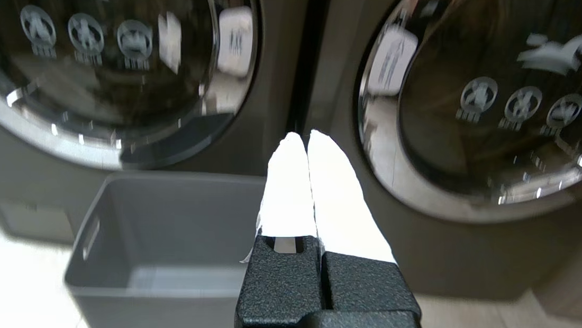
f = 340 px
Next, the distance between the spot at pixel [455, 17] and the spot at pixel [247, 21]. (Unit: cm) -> Straight line: 30.6 centimeters.
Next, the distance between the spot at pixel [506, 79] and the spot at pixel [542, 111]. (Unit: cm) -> Straight line: 9.6 centimeters.
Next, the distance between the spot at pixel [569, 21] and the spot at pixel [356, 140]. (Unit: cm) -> Straight line: 35.0 centimeters.
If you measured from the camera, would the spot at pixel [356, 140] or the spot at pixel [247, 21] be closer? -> It looks like the spot at pixel [247, 21] is nearer.
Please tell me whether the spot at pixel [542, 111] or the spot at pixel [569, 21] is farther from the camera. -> The spot at pixel [542, 111] is the farther one.
